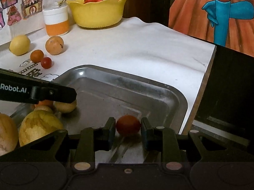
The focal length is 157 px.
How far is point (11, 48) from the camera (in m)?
0.321
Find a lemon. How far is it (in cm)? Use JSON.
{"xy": [20, 44], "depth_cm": 32.6}
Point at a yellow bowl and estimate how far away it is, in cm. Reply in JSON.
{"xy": [98, 12], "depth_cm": 42.2}
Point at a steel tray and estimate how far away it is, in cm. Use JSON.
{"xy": [180, 98], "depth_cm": 19.5}
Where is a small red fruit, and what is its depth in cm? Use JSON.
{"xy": [128, 125], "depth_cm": 13.8}
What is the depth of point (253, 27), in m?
0.502
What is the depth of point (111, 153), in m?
0.151
